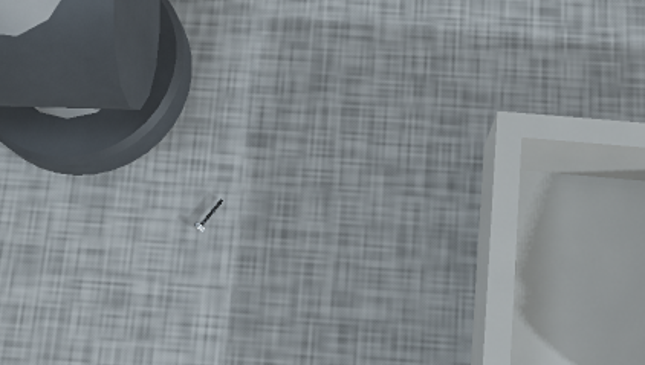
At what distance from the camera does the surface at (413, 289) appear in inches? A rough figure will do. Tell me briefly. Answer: 24in from the camera.
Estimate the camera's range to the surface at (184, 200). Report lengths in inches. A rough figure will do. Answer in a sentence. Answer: The surface at (184, 200) sits about 25in away.
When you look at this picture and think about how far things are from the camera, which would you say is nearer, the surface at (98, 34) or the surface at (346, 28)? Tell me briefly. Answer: The surface at (98, 34), I think.
